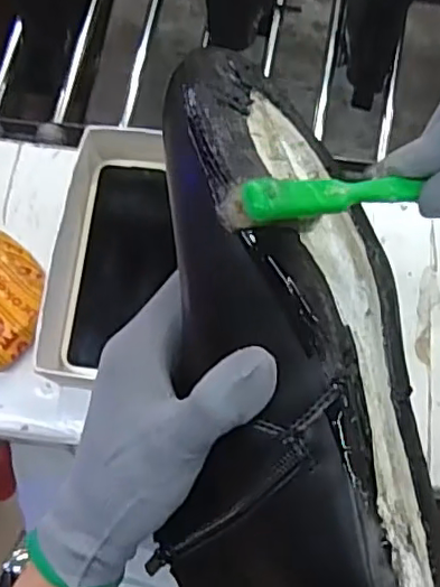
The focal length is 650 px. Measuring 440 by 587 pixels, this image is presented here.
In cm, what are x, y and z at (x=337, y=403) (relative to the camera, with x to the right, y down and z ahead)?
(4.4, 4.1, 23.7)

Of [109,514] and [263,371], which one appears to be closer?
[263,371]

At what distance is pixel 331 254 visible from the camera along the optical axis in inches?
10.08

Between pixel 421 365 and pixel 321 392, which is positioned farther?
pixel 421 365

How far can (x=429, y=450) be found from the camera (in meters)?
0.453

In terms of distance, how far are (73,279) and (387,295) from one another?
286 millimetres

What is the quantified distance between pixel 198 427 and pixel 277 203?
0.285 feet

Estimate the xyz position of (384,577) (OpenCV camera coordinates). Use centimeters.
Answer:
(6.1, 10.5, 22.8)

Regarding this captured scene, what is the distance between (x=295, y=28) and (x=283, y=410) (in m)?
0.685

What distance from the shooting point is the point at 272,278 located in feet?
0.769

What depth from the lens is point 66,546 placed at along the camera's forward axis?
26.5cm

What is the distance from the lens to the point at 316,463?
236 millimetres

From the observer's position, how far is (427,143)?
0.236m

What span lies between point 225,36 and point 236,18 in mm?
18

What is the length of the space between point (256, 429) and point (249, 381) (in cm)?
2.4

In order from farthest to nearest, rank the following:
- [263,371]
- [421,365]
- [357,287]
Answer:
1. [421,365]
2. [357,287]
3. [263,371]

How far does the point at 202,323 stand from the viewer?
0.260 m

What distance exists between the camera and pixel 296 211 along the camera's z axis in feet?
0.742

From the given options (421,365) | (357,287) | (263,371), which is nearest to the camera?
(263,371)

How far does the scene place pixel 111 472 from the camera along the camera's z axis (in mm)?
263

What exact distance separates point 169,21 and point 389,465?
721mm

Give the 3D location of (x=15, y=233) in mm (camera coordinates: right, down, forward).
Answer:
(-158, -45, 529)

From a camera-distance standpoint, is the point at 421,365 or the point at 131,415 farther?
the point at 421,365
